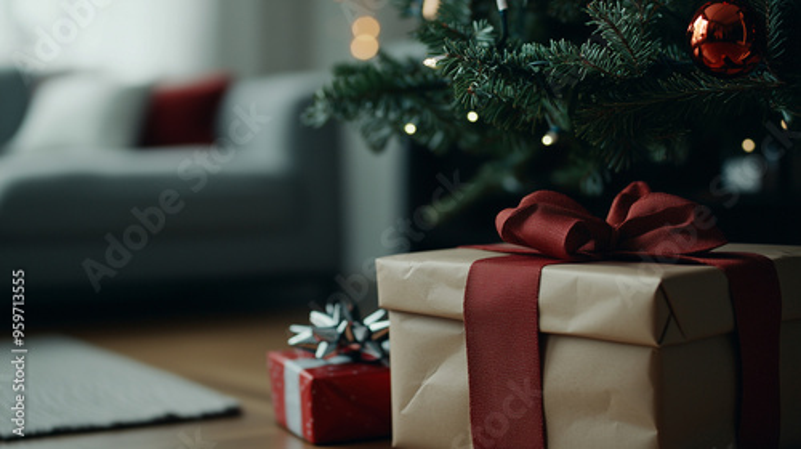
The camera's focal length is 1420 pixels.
From this vantage point, how far off is the white cushion on sofa at (82, 116)? Roughly is fine.
=> 14ft
how far the white cushion on sofa at (82, 116) from the red cushion on sofa at (185, 113)
Roughly is fine.
=> 1ft
